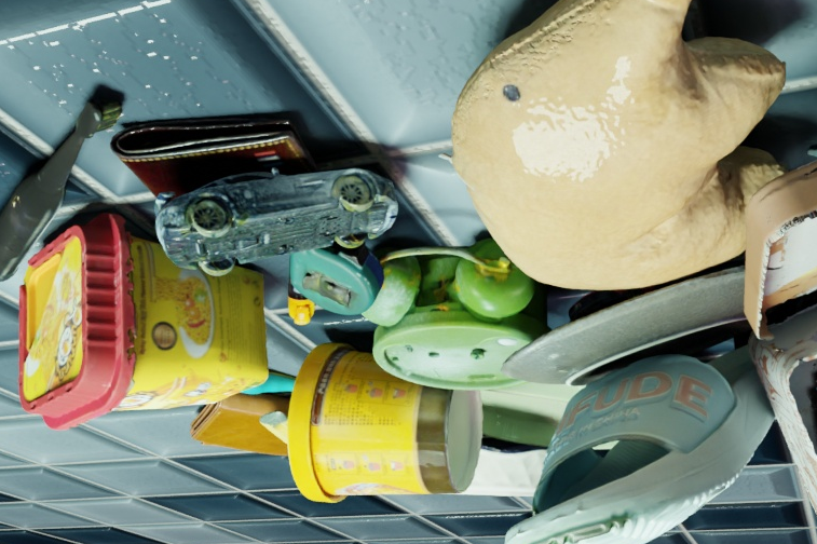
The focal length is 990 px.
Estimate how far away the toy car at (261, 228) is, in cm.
49.9
